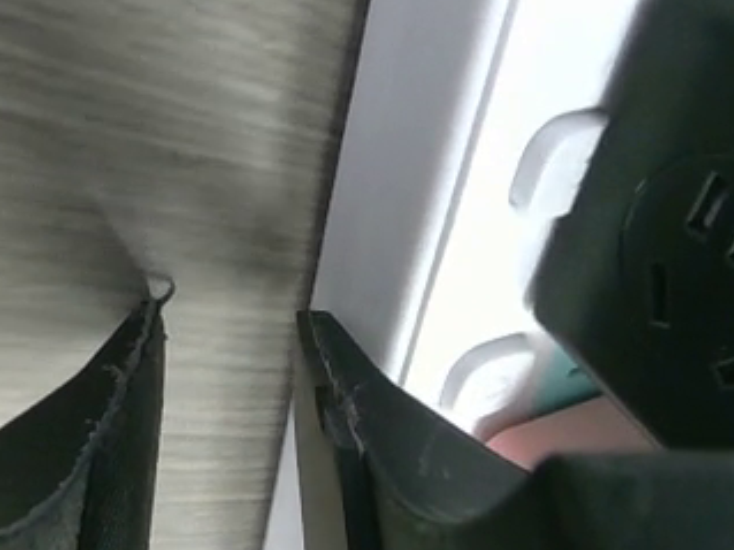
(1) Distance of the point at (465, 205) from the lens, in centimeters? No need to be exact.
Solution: ~12 cm
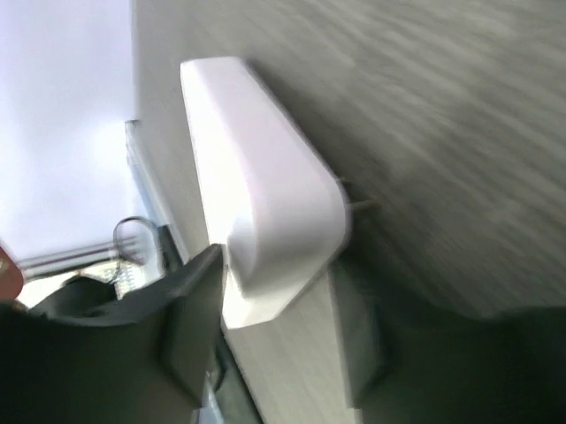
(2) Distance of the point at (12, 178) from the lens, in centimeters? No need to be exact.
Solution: ~52 cm
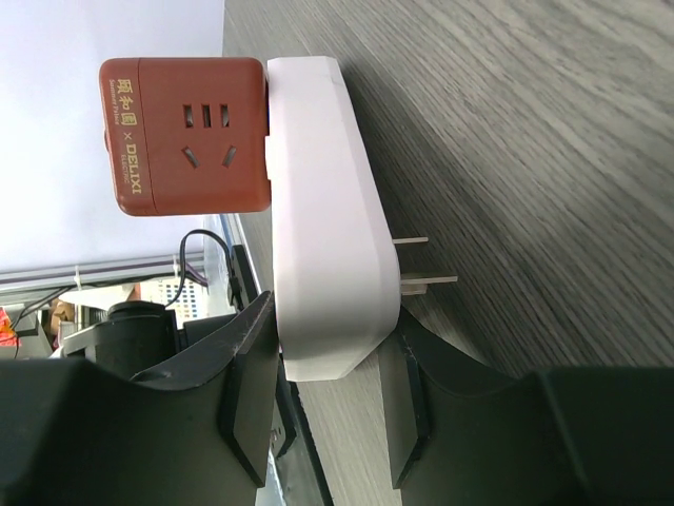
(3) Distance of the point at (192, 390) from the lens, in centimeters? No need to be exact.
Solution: ~6 cm
